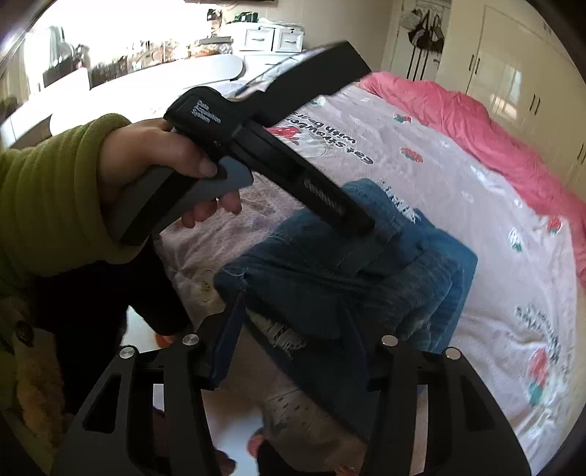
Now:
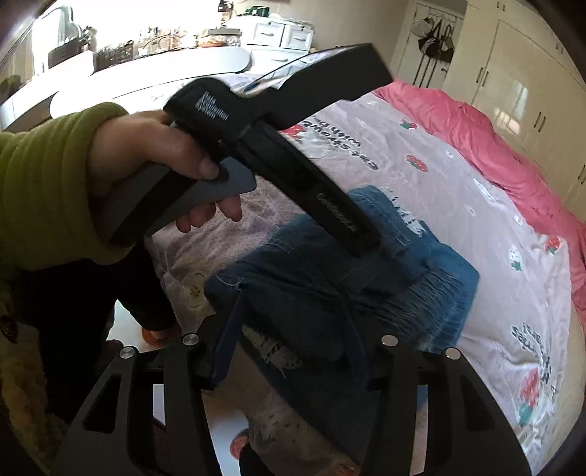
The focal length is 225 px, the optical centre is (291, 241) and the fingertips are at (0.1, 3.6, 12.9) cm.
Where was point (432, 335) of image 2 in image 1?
[428, 314]
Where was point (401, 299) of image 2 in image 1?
[396, 280]
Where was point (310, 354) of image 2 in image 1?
[313, 335]
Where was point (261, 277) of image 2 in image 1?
[264, 267]
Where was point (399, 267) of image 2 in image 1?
[392, 252]
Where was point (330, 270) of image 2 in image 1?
[327, 257]
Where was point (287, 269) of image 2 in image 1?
[288, 258]
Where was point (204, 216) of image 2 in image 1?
[207, 212]
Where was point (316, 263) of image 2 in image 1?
[314, 252]
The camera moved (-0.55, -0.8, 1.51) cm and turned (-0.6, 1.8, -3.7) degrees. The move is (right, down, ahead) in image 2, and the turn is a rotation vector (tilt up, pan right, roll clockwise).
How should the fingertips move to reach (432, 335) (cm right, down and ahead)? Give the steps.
Same point in image 1: (428, 314)
Lens distortion: too large to triangulate
Depth by eye ≈ 12.9 cm
Right of the camera ≈ 10.2 cm
Down from the camera ≈ 6.8 cm
Offset = (right, down, depth) − fingertips = (10.2, 6.8, 12.9) − (0.1, 3.6, 12.9) = (10.1, 3.2, 0.0) cm
Between the fingers? no
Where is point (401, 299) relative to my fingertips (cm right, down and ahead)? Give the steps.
Same point in image 1: (396, 280)
Lens distortion: too large to triangulate
Depth by eye ≈ 13.8 cm
Right of the camera ≈ 7.6 cm
Down from the camera ≈ 4.0 cm
Offset = (right, down, depth) − fingertips = (7.6, 4.0, 13.8) − (0.1, 3.6, 12.9) = (7.5, 0.4, 0.9) cm
Between the fingers? no
